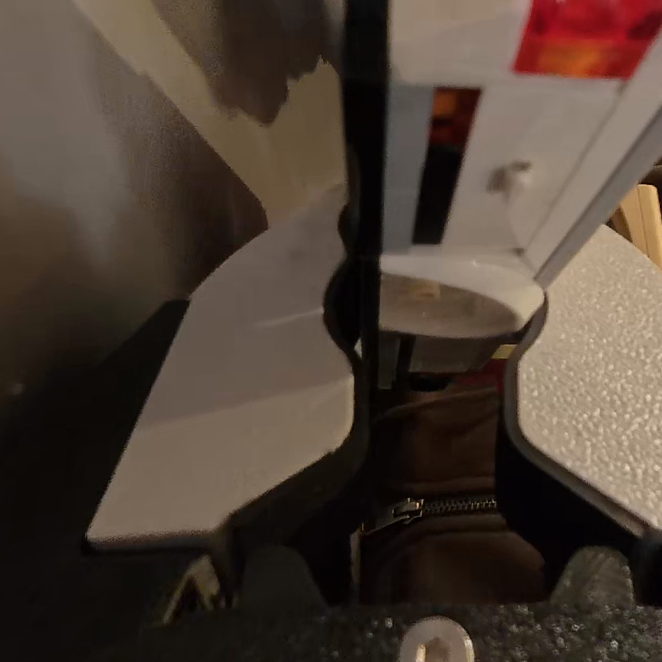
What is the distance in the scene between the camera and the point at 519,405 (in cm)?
7.5

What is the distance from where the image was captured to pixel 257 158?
0.185 meters

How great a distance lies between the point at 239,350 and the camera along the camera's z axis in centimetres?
8.9

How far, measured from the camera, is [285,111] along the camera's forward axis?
0.694ft

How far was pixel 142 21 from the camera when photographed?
0.122 meters

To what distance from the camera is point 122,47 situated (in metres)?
0.116

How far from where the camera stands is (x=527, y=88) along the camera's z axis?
0.039 m

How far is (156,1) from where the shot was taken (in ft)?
0.417

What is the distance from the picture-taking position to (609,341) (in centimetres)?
8.1
